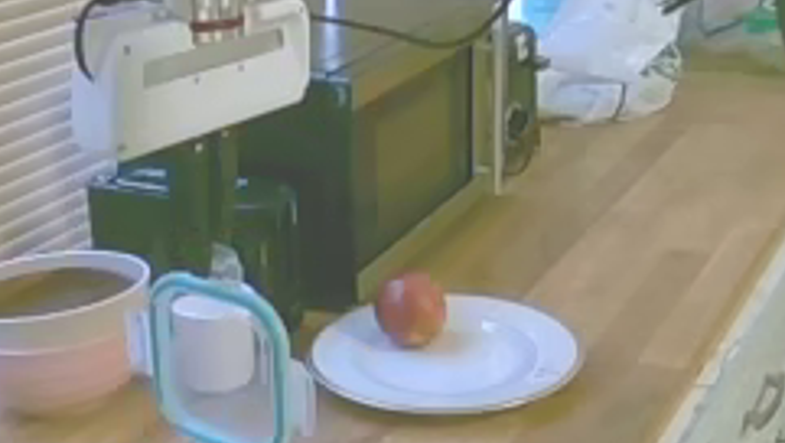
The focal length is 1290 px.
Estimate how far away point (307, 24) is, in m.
0.86
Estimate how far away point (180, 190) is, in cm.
84.4
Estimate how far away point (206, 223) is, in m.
0.85
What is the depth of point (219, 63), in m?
0.81
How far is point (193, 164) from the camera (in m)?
0.82
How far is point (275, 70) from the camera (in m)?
0.85
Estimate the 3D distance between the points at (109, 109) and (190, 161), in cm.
9.2
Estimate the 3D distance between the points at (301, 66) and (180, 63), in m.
0.12
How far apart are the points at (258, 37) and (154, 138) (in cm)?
11.6
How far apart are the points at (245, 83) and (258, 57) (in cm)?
2.1
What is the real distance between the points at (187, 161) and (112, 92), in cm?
9.6
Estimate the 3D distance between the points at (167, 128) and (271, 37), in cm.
11.7
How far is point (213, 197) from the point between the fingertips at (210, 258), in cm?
4.8
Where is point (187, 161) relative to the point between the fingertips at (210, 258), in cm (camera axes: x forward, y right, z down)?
-5.0, -1.2, -5.8
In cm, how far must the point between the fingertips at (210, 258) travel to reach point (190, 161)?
7.8
